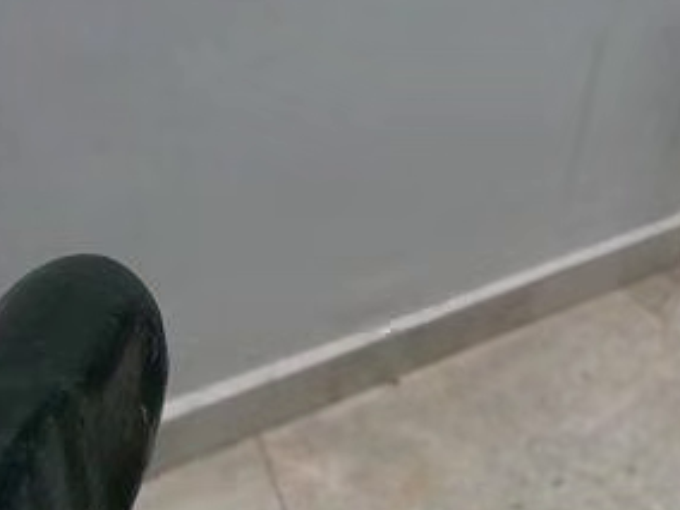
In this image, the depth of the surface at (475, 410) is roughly 1072 millimetres.
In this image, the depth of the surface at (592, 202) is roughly 1131 millimetres.
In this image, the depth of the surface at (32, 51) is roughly 662 millimetres.
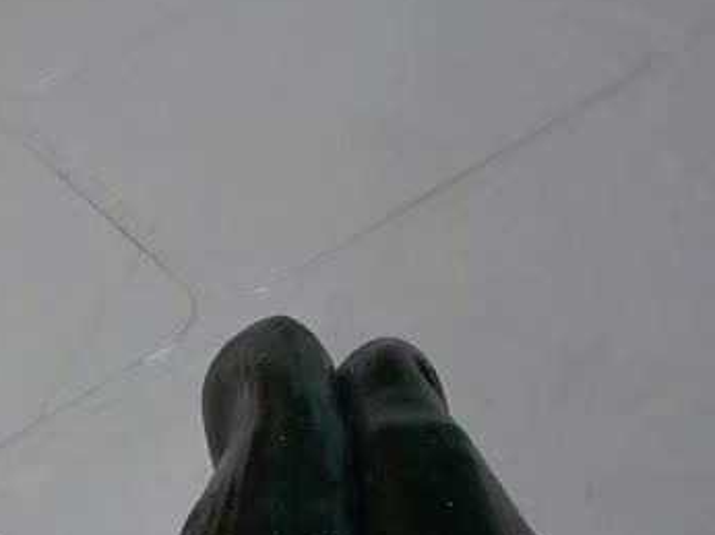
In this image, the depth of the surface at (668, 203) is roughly 158 millimetres.
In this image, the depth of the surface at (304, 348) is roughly 93 millimetres.
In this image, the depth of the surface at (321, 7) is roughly 221 millimetres.
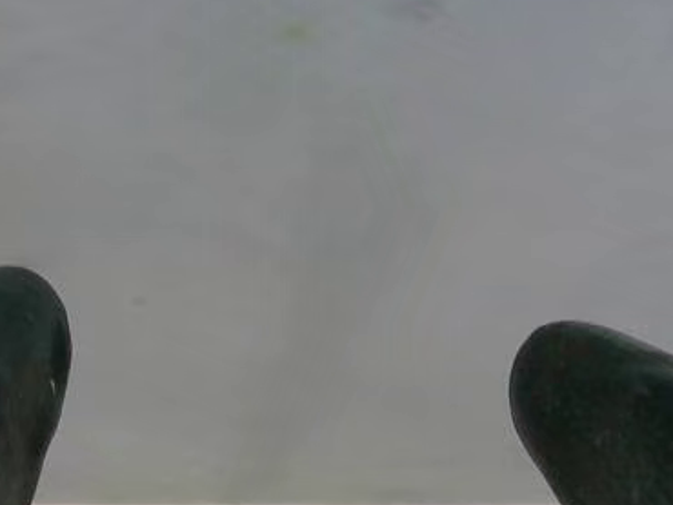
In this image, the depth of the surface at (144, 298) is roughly 554 millimetres.
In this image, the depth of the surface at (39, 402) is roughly 82 millimetres.
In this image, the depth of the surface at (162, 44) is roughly 428 millimetres.
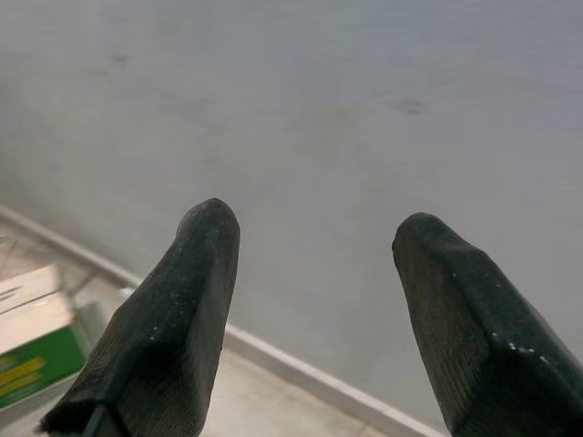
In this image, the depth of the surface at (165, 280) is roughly 65 millimetres.
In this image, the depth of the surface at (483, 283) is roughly 66 millimetres.
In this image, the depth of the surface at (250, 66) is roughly 414 millimetres.
